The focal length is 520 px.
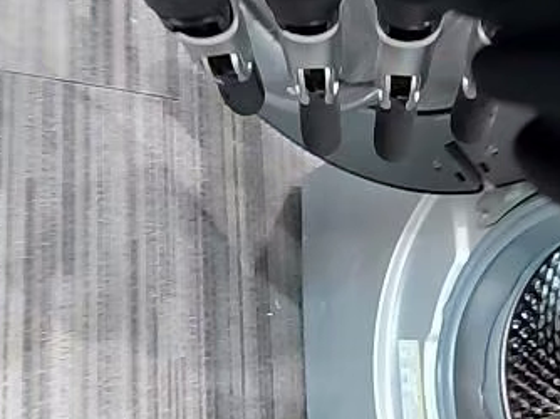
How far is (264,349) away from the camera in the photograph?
66.1cm

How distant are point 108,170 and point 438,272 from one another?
0.39 m

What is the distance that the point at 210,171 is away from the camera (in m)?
0.67

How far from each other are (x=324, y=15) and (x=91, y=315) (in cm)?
54.3

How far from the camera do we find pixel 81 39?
25.05 inches

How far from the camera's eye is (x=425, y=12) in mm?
107

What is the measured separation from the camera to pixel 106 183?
2.044 feet

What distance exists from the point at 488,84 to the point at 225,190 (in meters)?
0.61

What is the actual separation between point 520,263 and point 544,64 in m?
0.37

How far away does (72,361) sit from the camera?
58.5 cm

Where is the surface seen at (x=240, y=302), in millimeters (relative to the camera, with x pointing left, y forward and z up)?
(46, 659, -115)

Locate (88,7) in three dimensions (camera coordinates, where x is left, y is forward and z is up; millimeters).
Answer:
(208, 643, 225)

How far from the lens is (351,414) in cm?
52.7

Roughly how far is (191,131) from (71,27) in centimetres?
16.3

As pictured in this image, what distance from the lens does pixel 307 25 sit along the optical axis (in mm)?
127

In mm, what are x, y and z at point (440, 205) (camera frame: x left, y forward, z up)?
(-135, 425, 4)

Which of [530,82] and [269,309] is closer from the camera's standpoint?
[530,82]

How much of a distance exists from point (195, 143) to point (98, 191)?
4.84 inches

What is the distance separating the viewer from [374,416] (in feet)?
1.60

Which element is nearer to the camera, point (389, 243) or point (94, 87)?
point (389, 243)

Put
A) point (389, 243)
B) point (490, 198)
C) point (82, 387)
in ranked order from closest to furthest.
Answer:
1. point (490, 198)
2. point (389, 243)
3. point (82, 387)

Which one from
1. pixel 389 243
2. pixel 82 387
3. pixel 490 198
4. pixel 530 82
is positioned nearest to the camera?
pixel 530 82

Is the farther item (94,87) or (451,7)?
(94,87)
